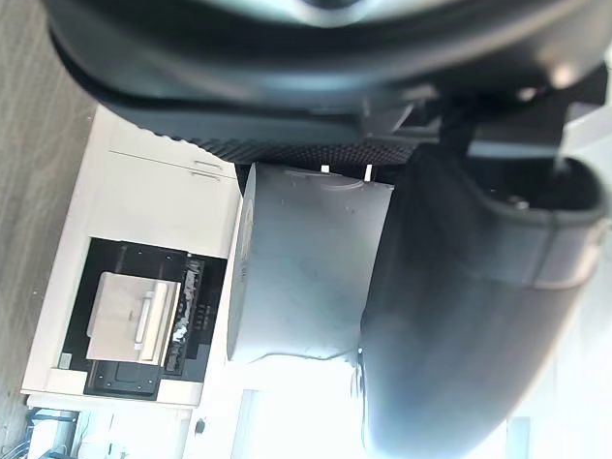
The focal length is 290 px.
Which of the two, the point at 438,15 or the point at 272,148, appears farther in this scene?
the point at 272,148

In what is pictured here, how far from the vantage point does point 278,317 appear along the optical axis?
0.079 meters

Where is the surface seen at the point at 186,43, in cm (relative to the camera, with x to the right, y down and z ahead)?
(-1.6, -2.5, 4.1)

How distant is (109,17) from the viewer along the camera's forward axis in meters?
0.040

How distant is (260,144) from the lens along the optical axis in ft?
0.251

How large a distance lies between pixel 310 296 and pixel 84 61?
6.5 cm

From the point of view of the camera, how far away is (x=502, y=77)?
41 millimetres

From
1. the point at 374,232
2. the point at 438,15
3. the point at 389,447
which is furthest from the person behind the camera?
the point at 374,232

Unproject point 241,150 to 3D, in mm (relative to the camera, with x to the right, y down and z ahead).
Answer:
(-18, -22, 84)

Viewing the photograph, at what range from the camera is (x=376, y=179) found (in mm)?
101

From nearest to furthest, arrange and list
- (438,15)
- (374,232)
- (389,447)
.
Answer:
(438,15) < (389,447) < (374,232)

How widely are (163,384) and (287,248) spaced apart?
5.136 ft

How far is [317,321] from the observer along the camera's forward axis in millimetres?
79

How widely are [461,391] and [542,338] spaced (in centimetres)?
1.7

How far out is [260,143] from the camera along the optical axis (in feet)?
0.247

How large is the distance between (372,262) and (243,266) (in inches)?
1.48

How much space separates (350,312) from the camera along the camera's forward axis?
3.13 inches

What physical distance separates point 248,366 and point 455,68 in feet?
0.270

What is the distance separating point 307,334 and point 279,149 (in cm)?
5.1

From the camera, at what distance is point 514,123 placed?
0.043 meters

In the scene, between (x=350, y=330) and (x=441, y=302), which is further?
(x=350, y=330)

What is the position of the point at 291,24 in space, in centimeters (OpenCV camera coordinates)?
(-0.2, -2.7, 3.9)

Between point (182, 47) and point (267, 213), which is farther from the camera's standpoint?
point (267, 213)
